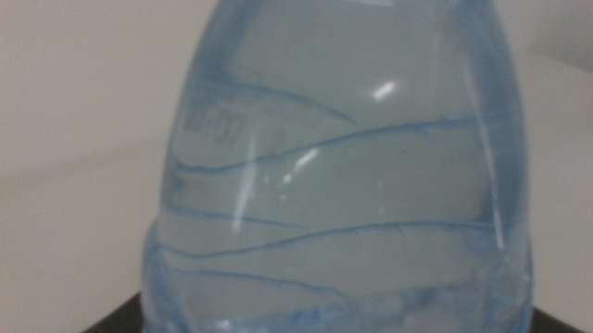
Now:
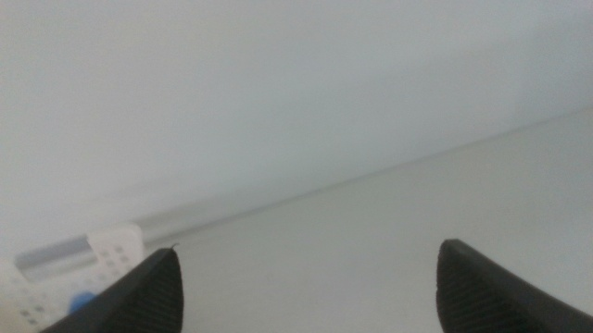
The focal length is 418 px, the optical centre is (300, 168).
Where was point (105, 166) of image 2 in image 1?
out of view
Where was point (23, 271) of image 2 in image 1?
out of view
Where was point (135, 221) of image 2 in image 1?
out of view
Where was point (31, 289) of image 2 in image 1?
out of view
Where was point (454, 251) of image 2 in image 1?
on the gripper
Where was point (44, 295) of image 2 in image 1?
out of view
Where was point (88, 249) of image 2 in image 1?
out of view
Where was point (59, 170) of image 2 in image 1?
out of view
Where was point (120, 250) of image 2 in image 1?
out of view
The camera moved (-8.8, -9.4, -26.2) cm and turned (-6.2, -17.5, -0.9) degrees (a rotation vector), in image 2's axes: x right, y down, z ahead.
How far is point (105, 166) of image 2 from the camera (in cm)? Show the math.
Match in image 1: out of view, so can't triangulate
Depth by eye ≈ 50.7 cm
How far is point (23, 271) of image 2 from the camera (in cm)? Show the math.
Match in image 1: out of view, so can't triangulate
Depth by eye ≈ 42.2 cm
